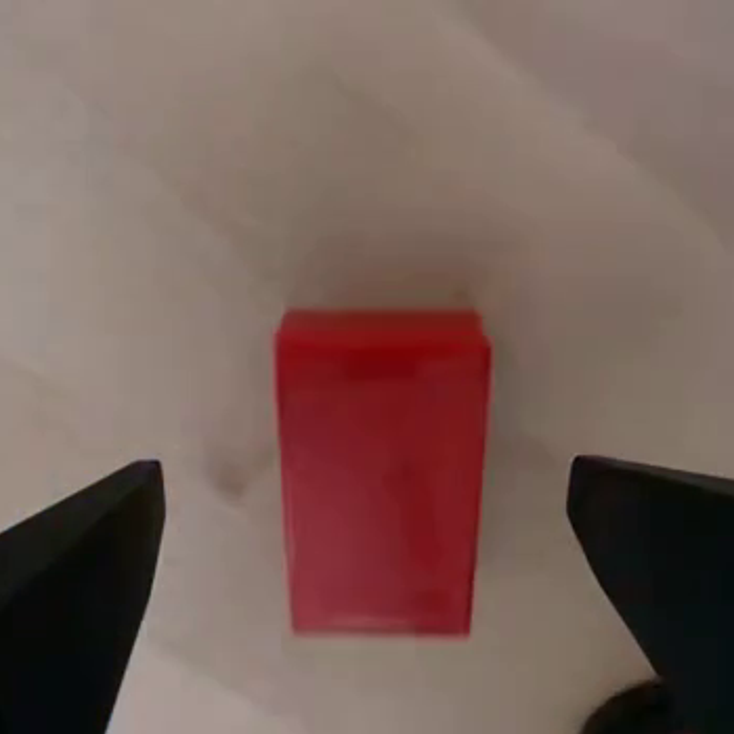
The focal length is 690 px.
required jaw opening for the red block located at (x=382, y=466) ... 1.3 in.
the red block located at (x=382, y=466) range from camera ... 4.6 in.
